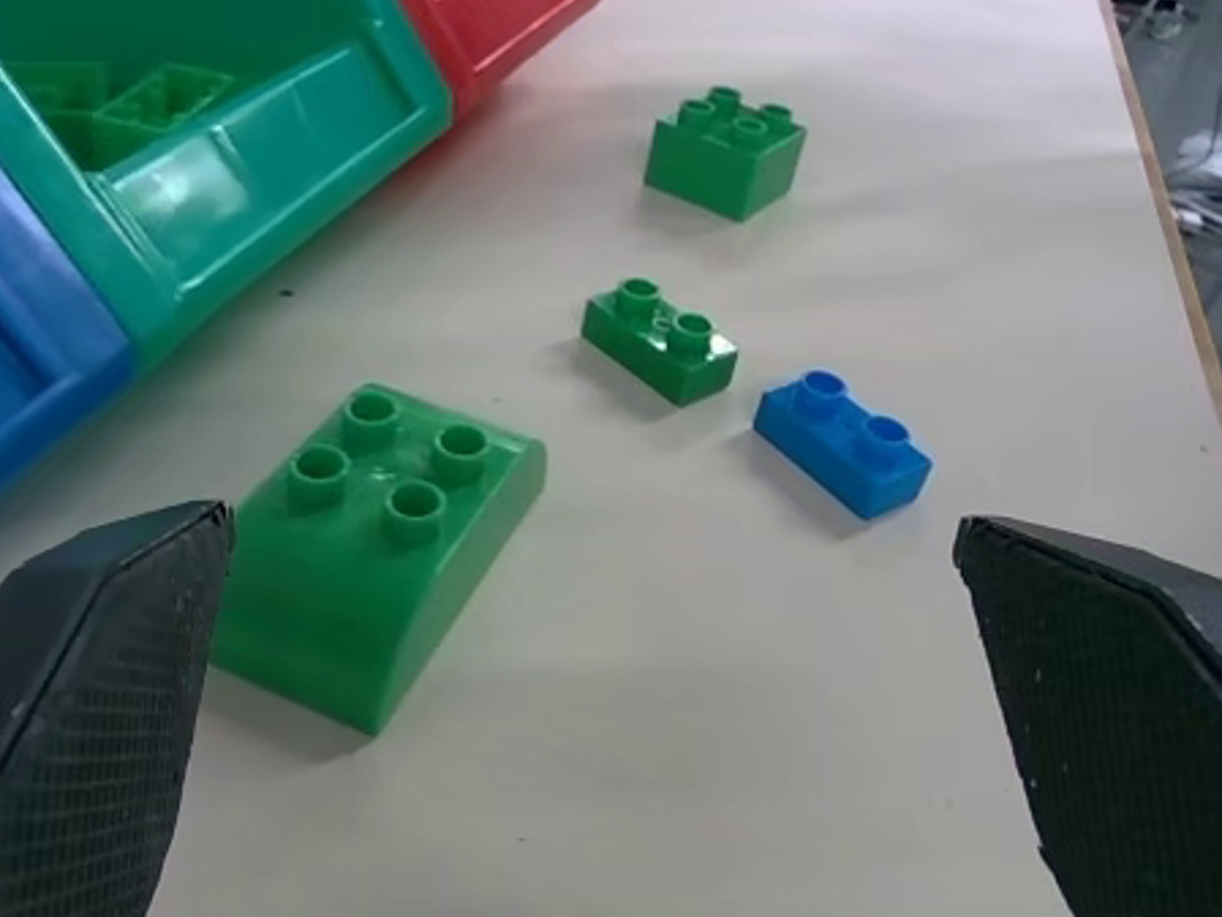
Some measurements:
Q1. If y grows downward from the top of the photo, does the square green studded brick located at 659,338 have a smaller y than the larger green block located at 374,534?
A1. Yes

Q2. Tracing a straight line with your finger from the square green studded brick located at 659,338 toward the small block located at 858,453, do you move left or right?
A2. Right

